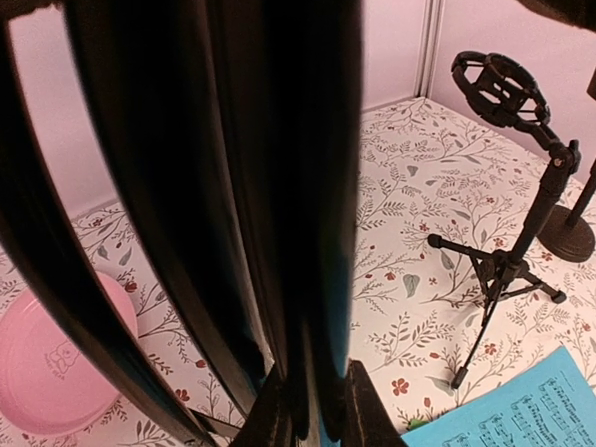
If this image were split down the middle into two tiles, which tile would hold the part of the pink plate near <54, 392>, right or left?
left
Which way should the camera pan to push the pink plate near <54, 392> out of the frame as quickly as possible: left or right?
right
